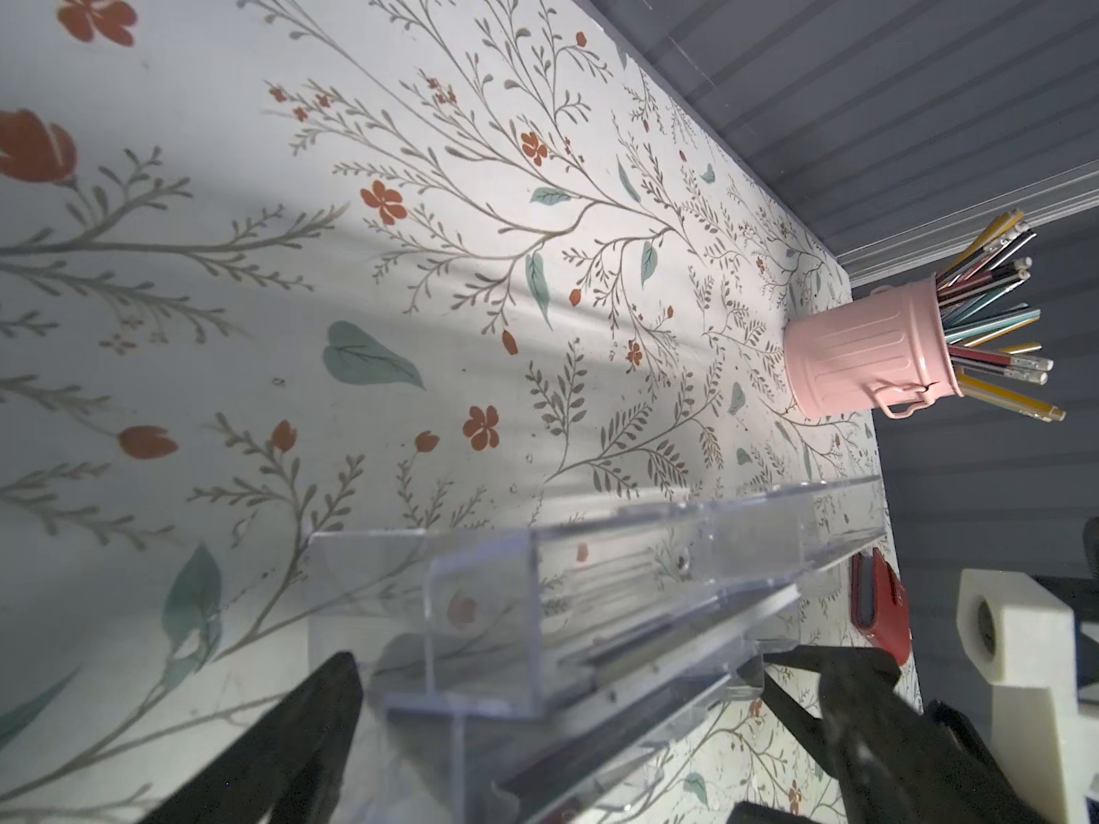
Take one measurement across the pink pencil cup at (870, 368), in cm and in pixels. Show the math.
Real size: about 8.6 cm
Edge pixels: (854, 302), (880, 409)
Apparent size = sqrt((880 - 854)^2 + (409 - 302)^2) = 110 px
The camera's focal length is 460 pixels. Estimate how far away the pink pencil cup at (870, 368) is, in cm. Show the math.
Distance = focal length * real size / apparent size = 460 * 8.6 / 110 = 36.0 cm
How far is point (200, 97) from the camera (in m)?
0.128
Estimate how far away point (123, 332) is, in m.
0.109
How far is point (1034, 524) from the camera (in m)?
0.542
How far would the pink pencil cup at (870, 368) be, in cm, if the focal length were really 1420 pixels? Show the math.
Distance = focal length * real size / apparent size = 1420 * 8.6 / 110 = 111.0 cm
